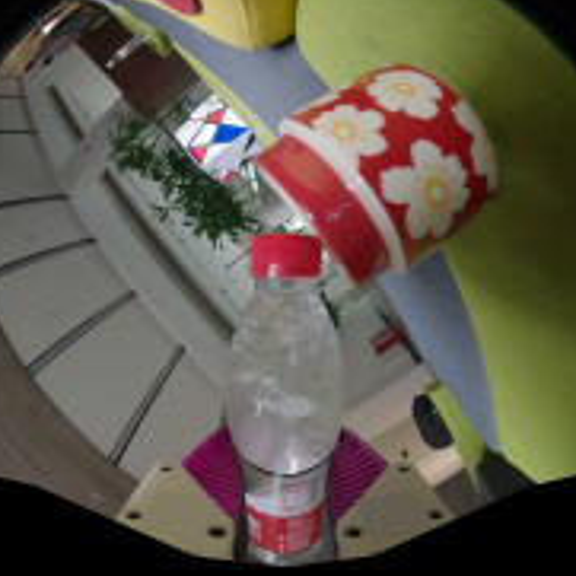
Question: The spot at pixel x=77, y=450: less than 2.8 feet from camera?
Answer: No

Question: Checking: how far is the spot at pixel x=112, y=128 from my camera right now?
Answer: Looks like 11 feet.

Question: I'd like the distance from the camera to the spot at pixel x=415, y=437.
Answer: The spot at pixel x=415, y=437 sits about 22 feet away.

